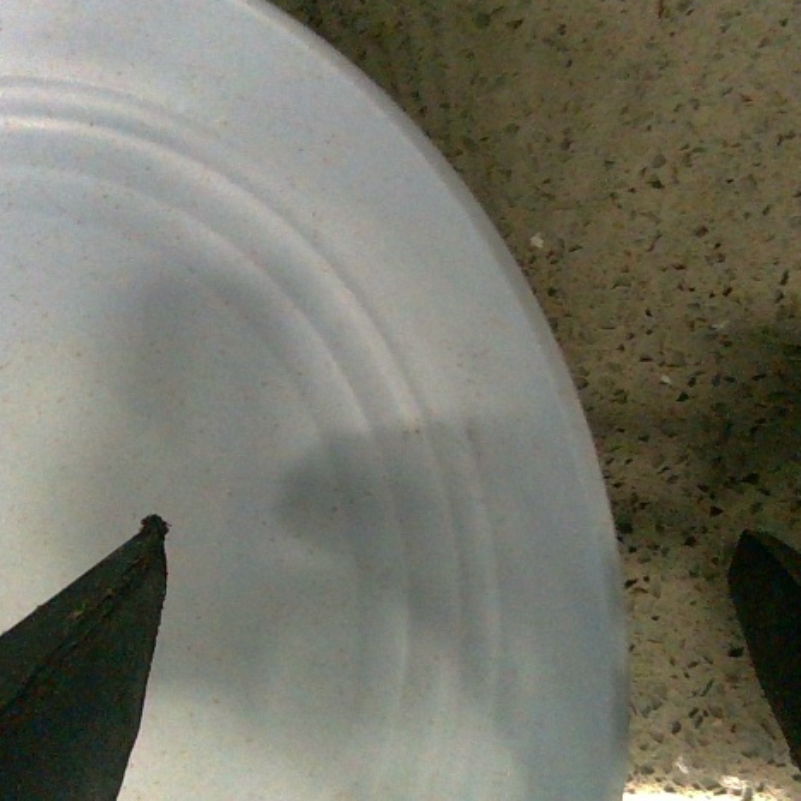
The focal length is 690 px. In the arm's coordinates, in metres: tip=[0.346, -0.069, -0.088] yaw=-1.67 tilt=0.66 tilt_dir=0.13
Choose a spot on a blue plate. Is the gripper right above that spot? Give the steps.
Blue plate: at (146, 373)
Spot straight below the gripper: (441, 546)
Error right in the picture ≈ -0.051 m
Error up in the picture ≈ 0.027 m
Picture right, in the arm's axes = (cos(yaw), sin(yaw)) = (cos(-1.67), sin(-1.67)) = (-0.099, -0.995)
Picture up, in the arm's axes = (-sin(yaw), cos(yaw)) = (0.995, -0.099)
Move = error right · picture right + error up · picture up = -0.051 · (-0.099, -0.995) + 0.027 · (0.995, -0.099) = (0.032, 0.048) m
Goal = tip + move = (0.346, -0.069) + (0.032, 0.048) = (0.378, -0.021) m
Distance to move = √(0.032² + 0.048²) = 0.058 m
Lined up (within 0.02 m)? 0.058 ≥ 0.02, so no
